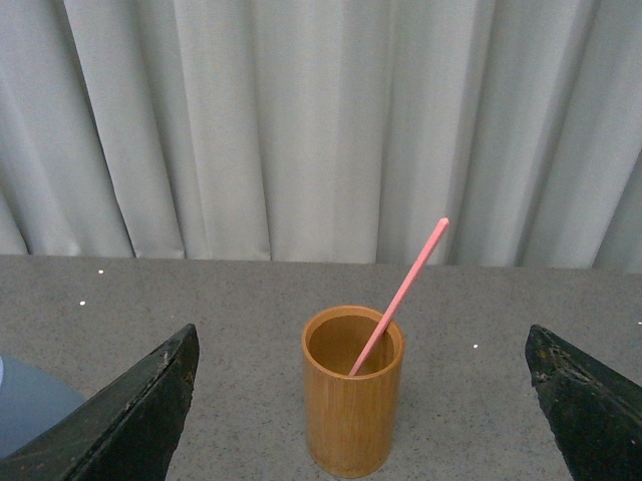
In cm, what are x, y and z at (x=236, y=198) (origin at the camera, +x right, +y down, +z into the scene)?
(-12.5, -6.8, 58.6)

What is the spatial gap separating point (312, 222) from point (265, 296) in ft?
0.445

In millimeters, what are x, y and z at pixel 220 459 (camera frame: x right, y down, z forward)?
(-92, 195, 361)

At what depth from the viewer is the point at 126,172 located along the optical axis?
55.8cm

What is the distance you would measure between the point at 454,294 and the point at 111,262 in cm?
53.6

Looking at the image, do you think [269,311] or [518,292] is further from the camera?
[518,292]

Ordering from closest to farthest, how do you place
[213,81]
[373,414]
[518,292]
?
[373,414] → [213,81] → [518,292]

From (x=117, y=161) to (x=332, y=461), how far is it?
468 mm

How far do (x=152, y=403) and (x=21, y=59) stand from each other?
0.603 meters

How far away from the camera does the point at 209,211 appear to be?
59.7 centimetres

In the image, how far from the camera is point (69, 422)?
6.7 centimetres

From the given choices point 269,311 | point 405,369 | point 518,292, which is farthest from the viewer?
point 518,292

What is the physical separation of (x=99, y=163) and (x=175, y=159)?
10.6 cm

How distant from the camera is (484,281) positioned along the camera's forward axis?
601mm

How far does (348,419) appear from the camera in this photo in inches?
11.98

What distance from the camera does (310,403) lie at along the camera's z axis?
325 millimetres

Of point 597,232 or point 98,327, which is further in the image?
point 597,232

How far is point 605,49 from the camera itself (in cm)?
51.6

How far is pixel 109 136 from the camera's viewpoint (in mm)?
528

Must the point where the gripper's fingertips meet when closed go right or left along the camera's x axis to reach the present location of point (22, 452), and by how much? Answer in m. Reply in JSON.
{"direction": "left", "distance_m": 0.054}

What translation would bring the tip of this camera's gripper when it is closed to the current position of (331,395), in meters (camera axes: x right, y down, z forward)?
(0.000, 0.089, 0.196)

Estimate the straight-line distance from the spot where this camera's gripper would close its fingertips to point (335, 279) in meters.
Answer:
0.502

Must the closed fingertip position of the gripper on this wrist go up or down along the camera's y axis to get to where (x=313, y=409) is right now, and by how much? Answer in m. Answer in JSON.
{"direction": "down", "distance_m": 0.110}

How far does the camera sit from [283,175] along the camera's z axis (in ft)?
1.953

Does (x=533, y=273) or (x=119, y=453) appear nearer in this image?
(x=119, y=453)

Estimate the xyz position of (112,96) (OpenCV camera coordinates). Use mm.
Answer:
(-264, -189, 502)

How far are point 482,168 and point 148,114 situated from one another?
0.489 meters
